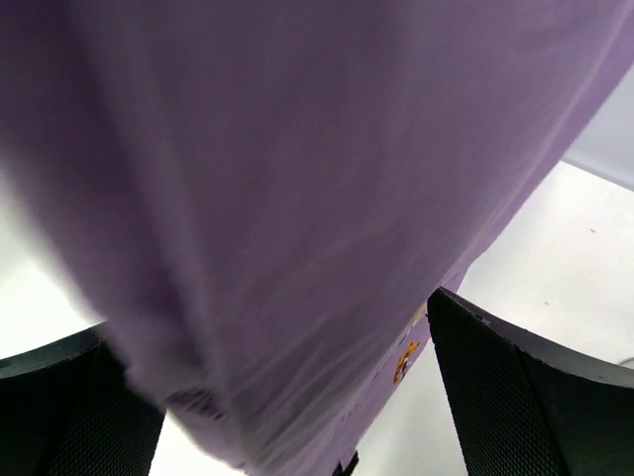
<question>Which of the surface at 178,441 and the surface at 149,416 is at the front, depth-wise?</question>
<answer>The surface at 149,416</answer>
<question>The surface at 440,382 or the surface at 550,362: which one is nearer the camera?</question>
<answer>The surface at 550,362</answer>
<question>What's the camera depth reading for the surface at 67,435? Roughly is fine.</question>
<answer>8 centimeters</answer>
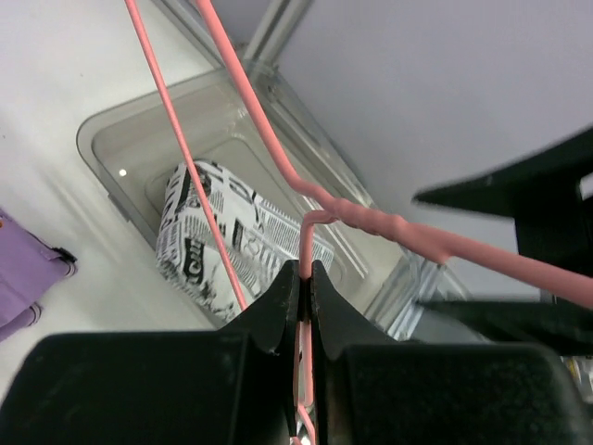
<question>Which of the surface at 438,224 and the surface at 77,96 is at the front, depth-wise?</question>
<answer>The surface at 77,96</answer>
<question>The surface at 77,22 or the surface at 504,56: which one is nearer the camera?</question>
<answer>The surface at 504,56</answer>
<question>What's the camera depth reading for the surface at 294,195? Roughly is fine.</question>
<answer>60 centimeters</answer>
